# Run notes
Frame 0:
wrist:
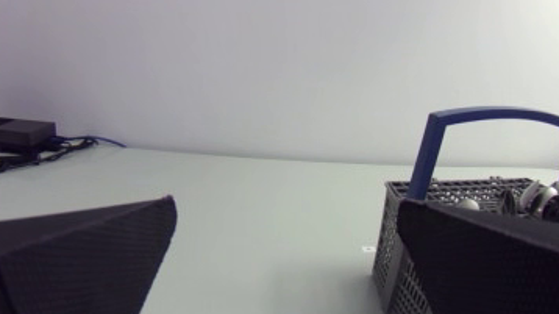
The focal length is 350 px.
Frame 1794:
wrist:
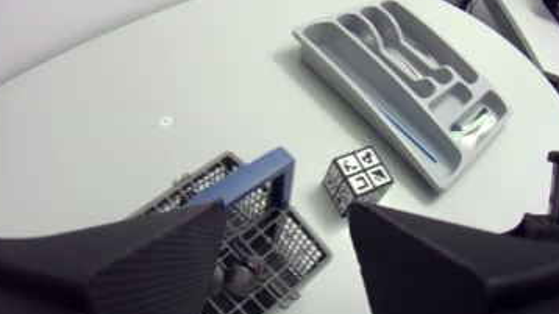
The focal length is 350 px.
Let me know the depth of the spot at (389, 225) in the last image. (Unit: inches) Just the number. 3.4
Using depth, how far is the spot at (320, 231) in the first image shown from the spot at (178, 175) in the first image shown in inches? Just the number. 12.2
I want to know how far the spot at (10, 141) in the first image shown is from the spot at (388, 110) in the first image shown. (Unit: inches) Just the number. 34.8
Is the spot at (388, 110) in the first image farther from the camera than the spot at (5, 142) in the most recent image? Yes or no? yes
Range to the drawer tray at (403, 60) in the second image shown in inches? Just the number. 25.4
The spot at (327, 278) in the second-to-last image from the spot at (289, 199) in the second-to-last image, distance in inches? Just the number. 8.9
